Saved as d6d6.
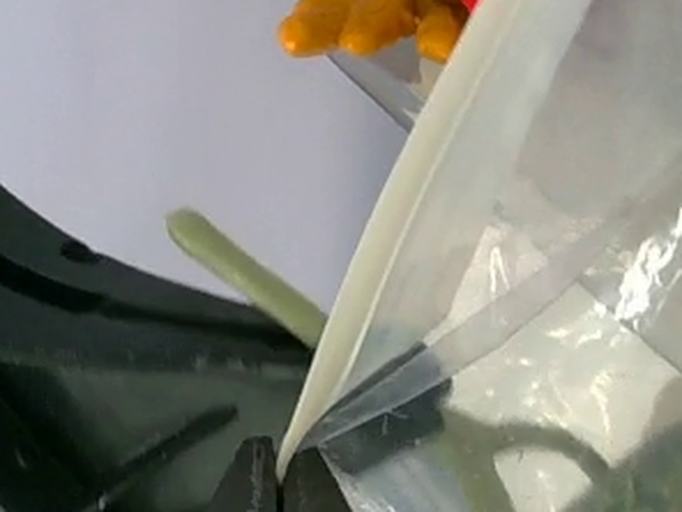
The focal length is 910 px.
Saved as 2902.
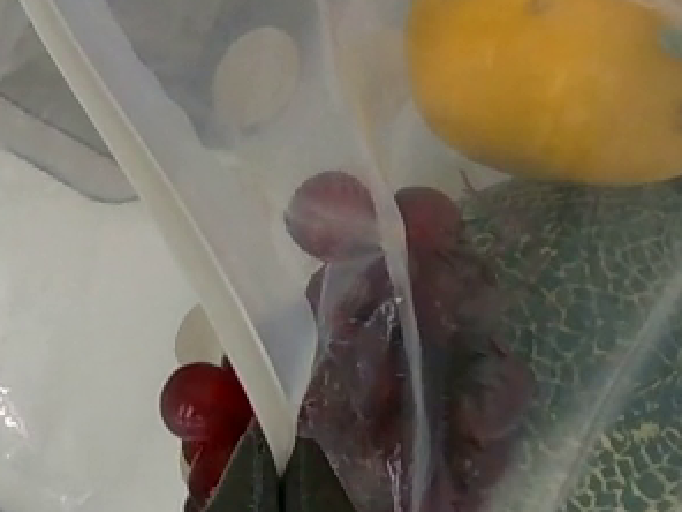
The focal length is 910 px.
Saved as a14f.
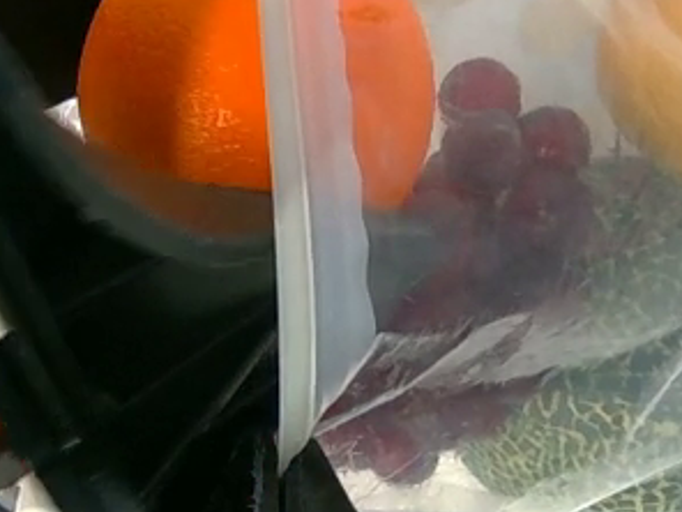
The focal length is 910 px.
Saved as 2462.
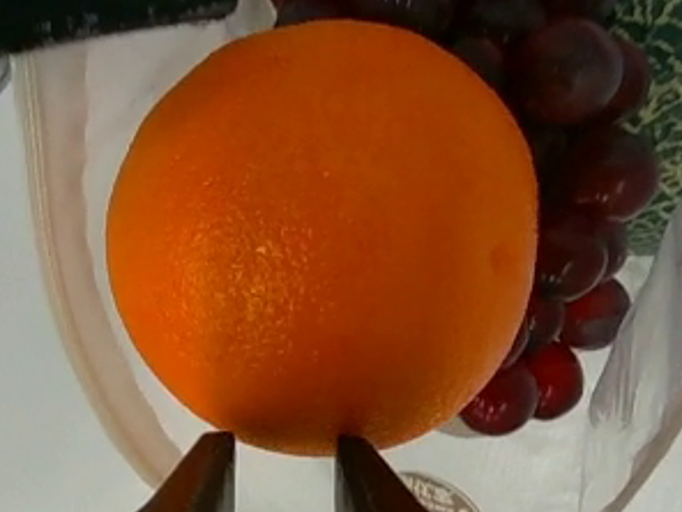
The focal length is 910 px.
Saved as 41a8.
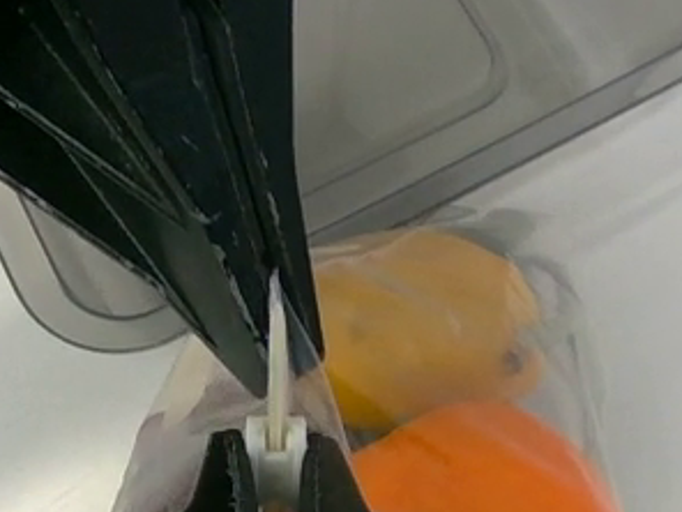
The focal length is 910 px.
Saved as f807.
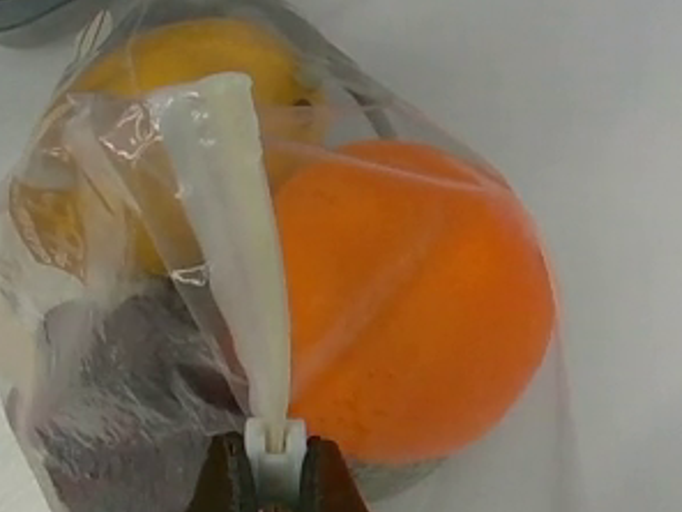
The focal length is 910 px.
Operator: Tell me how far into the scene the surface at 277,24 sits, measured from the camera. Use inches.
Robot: About 15.4 in from the camera.
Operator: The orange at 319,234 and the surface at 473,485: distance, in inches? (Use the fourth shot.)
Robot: Straight line: 10.1 in.
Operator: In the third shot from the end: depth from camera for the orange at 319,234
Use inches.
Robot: The camera is 5.1 in from the orange at 319,234.
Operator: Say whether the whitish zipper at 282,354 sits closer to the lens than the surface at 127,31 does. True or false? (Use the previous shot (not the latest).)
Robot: False
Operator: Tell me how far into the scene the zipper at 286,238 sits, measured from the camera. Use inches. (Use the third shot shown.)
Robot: Depth: 5.1 in.
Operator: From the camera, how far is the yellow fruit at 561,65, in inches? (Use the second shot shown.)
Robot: Maybe 9.1 in.
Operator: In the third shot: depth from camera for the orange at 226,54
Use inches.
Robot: 6.4 in from the camera.
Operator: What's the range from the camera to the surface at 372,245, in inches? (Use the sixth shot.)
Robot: Looks like 7.1 in.
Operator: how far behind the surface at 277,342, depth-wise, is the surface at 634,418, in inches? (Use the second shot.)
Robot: 3.8 in farther.
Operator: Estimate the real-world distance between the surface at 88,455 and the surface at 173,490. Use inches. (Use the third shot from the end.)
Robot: Roughly 12.4 in.
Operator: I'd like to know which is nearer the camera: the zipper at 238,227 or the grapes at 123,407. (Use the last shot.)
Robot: Pretty sure it's the zipper.
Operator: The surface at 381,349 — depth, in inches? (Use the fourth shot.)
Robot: I'd estimate 5.2 in.
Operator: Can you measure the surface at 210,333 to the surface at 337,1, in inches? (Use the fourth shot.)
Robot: Somewhere around 3.6 in.
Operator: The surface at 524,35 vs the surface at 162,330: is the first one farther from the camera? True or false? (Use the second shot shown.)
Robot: False
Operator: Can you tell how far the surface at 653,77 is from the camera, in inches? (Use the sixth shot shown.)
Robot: That's 16.6 in.
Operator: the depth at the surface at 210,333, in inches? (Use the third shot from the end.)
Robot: The surface at 210,333 sits about 5.3 in away.
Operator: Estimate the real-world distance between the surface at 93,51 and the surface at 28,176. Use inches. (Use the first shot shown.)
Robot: Roughly 3.8 in in a straight line.
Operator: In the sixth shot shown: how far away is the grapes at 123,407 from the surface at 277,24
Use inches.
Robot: 9.7 in or so.
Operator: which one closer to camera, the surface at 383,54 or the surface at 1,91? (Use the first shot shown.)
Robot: the surface at 383,54
